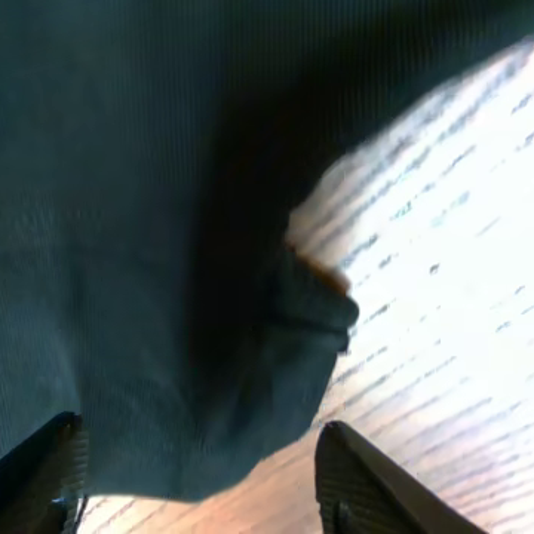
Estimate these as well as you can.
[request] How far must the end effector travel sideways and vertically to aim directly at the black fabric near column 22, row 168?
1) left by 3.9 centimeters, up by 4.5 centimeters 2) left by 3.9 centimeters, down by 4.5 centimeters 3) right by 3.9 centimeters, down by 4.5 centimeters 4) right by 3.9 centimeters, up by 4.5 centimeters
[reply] 1)
